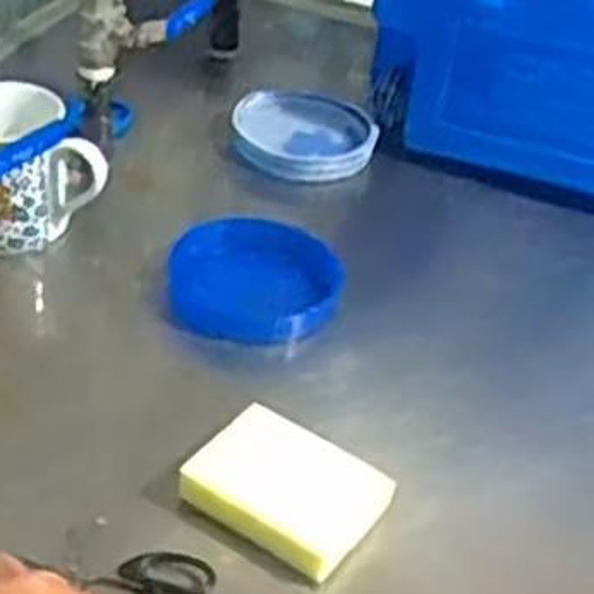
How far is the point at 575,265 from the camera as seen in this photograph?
94.8 centimetres

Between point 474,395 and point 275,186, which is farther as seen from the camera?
point 275,186

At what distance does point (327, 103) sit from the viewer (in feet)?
3.504

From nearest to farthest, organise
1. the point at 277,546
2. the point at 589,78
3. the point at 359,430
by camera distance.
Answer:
the point at 277,546 < the point at 359,430 < the point at 589,78

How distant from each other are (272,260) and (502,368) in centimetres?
18.4

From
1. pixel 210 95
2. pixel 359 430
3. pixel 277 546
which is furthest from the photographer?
pixel 210 95

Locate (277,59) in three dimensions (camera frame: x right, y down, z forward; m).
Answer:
(-0.023, -0.278, 1.396)

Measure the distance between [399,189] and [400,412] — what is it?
262 mm

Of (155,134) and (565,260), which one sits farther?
(155,134)

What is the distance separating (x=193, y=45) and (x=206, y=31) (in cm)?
1.9

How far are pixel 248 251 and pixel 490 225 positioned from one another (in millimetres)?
211

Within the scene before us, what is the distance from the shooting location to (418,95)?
3.388 ft

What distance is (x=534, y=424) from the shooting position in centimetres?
82.6

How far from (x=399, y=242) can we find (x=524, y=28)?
18.9 cm

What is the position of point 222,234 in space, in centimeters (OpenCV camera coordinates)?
(-5.6, -4.7, 90.0)

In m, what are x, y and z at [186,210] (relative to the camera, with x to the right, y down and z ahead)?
(-0.118, -0.093, 1.278)

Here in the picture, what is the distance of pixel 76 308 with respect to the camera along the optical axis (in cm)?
90.8

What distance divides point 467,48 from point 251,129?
0.646 ft

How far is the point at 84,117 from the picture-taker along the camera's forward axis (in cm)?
93.9

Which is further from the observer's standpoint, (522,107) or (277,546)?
(522,107)

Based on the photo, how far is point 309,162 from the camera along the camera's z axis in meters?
1.009

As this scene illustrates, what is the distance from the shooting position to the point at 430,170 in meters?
1.045

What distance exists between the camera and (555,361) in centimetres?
86.1
